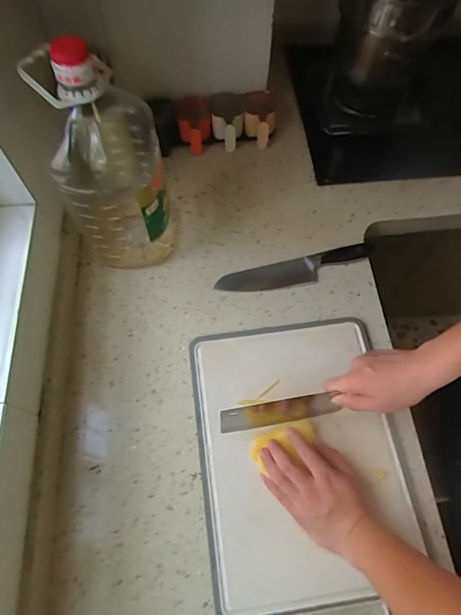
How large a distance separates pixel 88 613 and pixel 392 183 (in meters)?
0.858

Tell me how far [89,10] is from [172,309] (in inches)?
21.32

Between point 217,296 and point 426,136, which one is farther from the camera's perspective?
point 426,136

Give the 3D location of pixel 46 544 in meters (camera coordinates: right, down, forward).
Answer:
(-0.236, 0.304, 0.505)

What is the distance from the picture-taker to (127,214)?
571 millimetres

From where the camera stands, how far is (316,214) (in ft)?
2.474

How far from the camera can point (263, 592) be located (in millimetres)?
495

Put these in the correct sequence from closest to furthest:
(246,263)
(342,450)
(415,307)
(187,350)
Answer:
(342,450) → (187,350) → (246,263) → (415,307)

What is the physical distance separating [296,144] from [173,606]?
0.831m

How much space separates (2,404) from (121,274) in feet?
0.985

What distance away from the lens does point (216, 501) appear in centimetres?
54.7

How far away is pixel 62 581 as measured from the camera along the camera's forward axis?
1.668ft

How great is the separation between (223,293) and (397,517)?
422mm

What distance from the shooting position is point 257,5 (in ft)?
2.693

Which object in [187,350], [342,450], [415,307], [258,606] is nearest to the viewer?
[258,606]

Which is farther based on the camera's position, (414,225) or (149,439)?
(414,225)

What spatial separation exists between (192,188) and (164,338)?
1.064ft

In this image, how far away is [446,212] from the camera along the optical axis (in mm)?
764

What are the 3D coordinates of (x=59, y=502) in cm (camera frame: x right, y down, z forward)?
(-23.6, 26.9, 54.3)

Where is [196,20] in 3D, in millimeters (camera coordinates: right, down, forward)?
(-74, -622, 854)

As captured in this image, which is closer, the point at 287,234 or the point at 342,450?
the point at 342,450

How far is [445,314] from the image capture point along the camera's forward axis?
137.8 centimetres

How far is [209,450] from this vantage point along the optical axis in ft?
1.884
